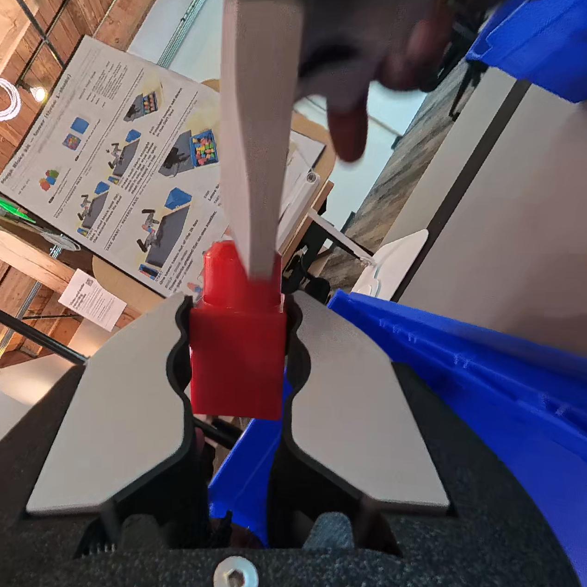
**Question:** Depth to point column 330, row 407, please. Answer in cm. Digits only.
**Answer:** 8

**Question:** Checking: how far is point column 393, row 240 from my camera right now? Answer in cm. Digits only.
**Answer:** 59

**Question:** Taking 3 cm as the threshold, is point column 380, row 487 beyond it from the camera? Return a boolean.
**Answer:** True

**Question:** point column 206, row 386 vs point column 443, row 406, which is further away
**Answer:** point column 206, row 386

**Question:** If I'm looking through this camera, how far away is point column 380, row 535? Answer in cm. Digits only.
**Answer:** 6

